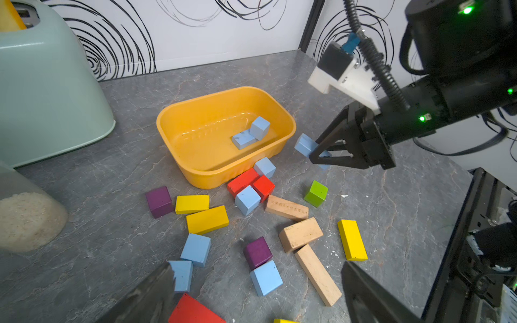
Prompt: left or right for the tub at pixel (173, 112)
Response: Left

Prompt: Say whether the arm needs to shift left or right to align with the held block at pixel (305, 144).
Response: Right

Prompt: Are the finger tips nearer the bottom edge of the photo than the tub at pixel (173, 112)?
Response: Yes

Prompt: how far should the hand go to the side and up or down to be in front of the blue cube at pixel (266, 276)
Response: 12 mm to the right, then 142 mm down

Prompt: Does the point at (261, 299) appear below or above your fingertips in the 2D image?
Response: Below

